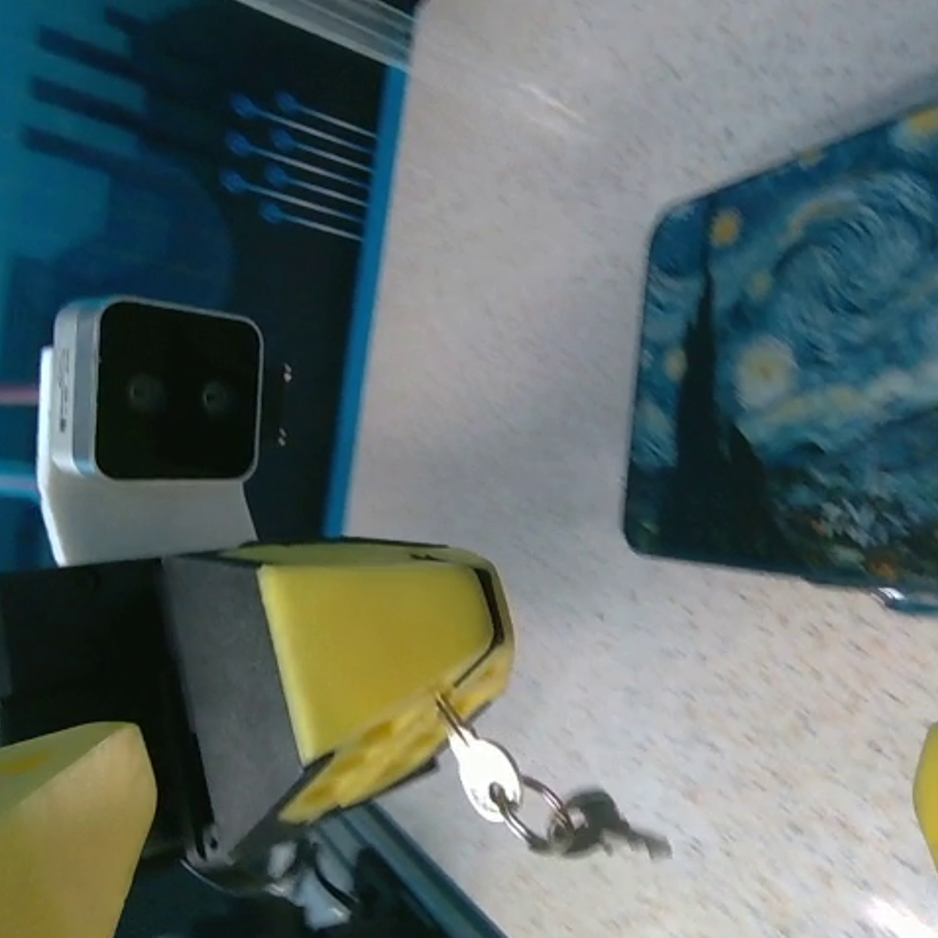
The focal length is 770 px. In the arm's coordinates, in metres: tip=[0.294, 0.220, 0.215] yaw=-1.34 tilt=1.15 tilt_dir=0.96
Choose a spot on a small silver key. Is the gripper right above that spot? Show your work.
Small silver key: pixel (474, 773)
Going straight down, the gripper lands: right of the picture
Offset right in the picture ≈ -0.045 m
Offset up in the picture ≈ -0.006 m
Picture right, in the arm's axes = (cos(yaw), sin(yaw)) = (cos(-1.34), sin(-1.34)) = (0.229, -0.973)
Picture up, in the arm's axes = (-sin(yaw), cos(yaw)) = (0.973, 0.229)
Move = offset right * picture right + offset up * picture up = -0.045 * (0.229, -0.973) + (-0.006) * (0.973, 0.229) = (-0.016, 0.042) m
New position = tip + move = (0.294, 0.220) + (-0.016, 0.042) = (0.278, 0.262) m
Distance to move = sqrt((-0.016)^2 + 0.042^2) = 0.045 m
Lined up (within 0.02 m)? 0.045 >= 0.02, so no
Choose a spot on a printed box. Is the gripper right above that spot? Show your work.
Printed box: pixel (911, 368)
Going straight down, the gripper lands: right of the picture
Offset right in the picture ≈ -0.014 m
Offset up in the picture ≈ 0.088 m
Picture right, in the arm's axes = (cos(yaw), sin(yaw)) = (cos(-1.34), sin(-1.34)) = (0.229, -0.973)
Picture up, in the arm's axes = (-sin(yaw), cos(yaw)) = (0.973, 0.229)
Move = offset right * picture right + offset up * picture up = -0.014 * (0.229, -0.973) + 0.088 * (0.973, 0.229) = (0.082, 0.034) m
New position = tip + move = (0.294, 0.220) + (0.082, 0.034) = (0.376, 0.254) m
Distance to move = sqrt(0.082^2 + 0.034^2) = 0.089 m
Lined up (within 0.02 m)? 0.089 >= 0.02, so no
